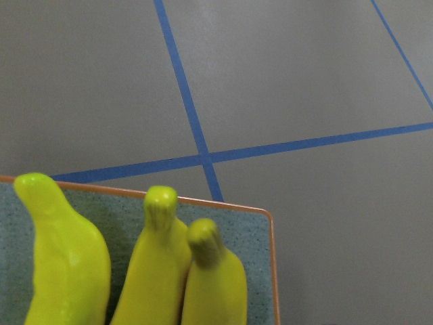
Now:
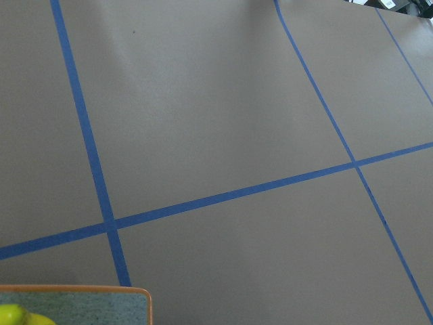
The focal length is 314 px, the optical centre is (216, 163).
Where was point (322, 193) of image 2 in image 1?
[425, 147]
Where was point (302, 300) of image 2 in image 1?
[414, 256]
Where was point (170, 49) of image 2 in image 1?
out of view
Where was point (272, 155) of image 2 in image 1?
[372, 102]
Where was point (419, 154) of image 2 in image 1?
out of view
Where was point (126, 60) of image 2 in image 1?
out of view
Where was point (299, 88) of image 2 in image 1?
[393, 37]
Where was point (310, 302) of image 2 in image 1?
[422, 260]
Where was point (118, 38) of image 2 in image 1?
out of view
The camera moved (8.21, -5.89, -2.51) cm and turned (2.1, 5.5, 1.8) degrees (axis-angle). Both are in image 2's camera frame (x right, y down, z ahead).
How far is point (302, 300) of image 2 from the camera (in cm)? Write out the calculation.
Same point in image 1: (414, 256)
Lens distortion: small
Corrected for the turn = (414, 256) rotated by (-2.1, -5.5, -1.8) degrees = (379, 258)
Shift in x = 379 - 302 = 77 px
Pixels from centre = 379 - 216 = 163 px
Depth = (focal length * move right - pixels from centre * move ahead) / shift = (314 * 8.21 - 163 * (-2.51)) / 77 = (2577.94 - (-409.13)) / 77 = 2987.07 / 77 = 38.8 cm
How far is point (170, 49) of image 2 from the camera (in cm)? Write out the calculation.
Same point in image 1: out of view, so can't triangulate
Estimated depth ≈ 46.2 cm
